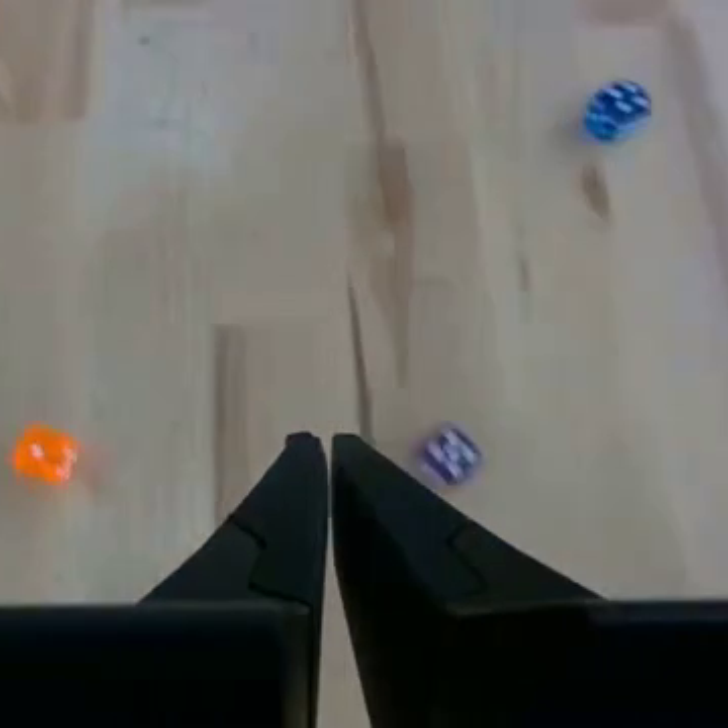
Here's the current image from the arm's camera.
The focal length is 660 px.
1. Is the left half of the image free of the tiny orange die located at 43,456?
no
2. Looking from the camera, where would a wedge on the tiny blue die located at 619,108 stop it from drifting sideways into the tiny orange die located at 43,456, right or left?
left
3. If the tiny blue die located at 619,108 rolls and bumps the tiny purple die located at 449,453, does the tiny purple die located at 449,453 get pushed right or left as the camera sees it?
left
